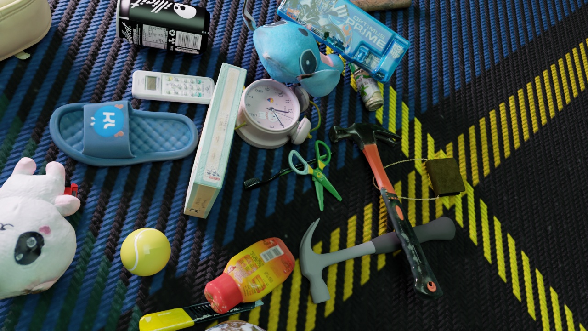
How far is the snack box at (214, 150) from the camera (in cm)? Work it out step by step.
Opposite edges: (235, 66), (197, 217)
Actual size ~ 23.3 cm
Size in pixels = sqrt((235 - 197)**2 + (217 - 66)**2) = 156 px
Focal length ~ 420 px
Distance = focal length * actual size / size in pixels = 420 * 23.3 / 156 = 62.7 cm
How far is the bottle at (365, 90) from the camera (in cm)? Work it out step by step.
Opposite edges: (352, 63), (374, 111)
Actual size ~ 10.5 cm
Size in pixels = sqrt((374 - 352)**2 + (111 - 63)**2) = 53 px
Distance = focal length * actual size / size in pixels = 420 * 10.5 / 53 = 83.2 cm
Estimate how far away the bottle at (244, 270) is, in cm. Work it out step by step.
Opposite edges: (210, 303), (288, 249)
Actual size ~ 13.9 cm
Size in pixels = sqrt((288 - 210)**2 + (303 - 249)**2) = 95 px
Distance = focal length * actual size / size in pixels = 420 * 13.9 / 95 = 61.5 cm
